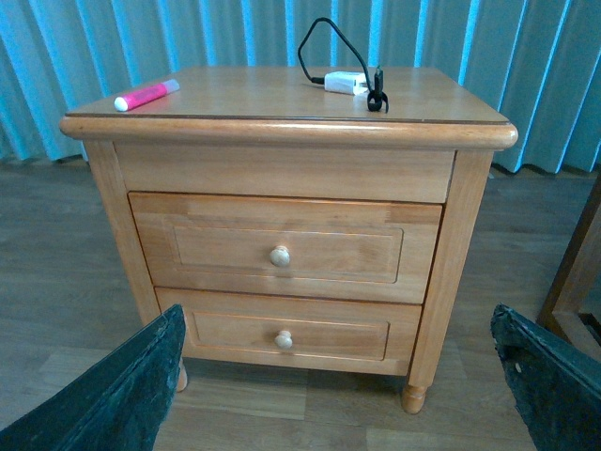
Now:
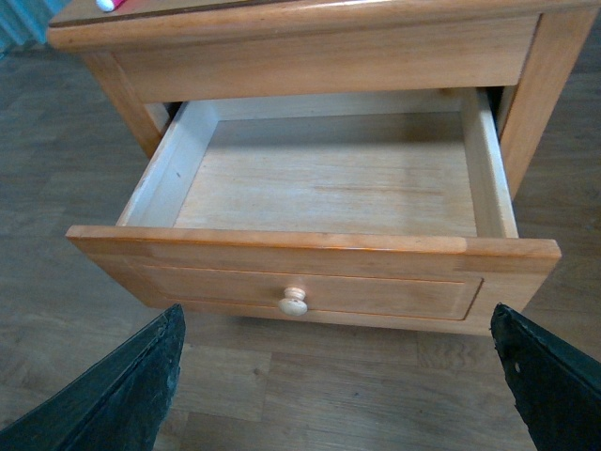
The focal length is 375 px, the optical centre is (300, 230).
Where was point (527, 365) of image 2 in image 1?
on the gripper
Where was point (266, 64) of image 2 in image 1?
[245, 166]
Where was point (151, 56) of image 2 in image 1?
[148, 149]
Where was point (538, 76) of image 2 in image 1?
[460, 197]
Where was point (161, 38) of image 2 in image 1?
[162, 135]
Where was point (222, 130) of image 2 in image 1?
hidden
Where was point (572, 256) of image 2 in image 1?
hidden
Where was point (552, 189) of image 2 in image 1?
[486, 321]
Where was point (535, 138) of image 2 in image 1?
[464, 250]
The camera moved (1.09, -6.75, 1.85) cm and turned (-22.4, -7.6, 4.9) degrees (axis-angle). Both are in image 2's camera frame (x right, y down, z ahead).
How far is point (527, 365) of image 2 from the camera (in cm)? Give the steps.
Match in image 1: it moves with the camera, so can't triangulate
Depth by eye: about 8.5 cm
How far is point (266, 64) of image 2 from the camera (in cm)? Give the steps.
Match in image 1: (245, 166)
Lens distortion: small
Without the rotation = (245, 166) rotated by (22.4, 7.6, -4.9) degrees = (278, 1)
Parallax in y = 1 - 64 = -63 px
Pixels from centre = 1 - 230 = -229 px
Depth = (focal length * move down - pixels from centre * move ahead) / parallax = (375 * (-6.75) - (-229) * 1.85) / (-63) = (-2531.25 - (-423.65)) / (-63) = -2107.6 / (-63) = 33.5 cm
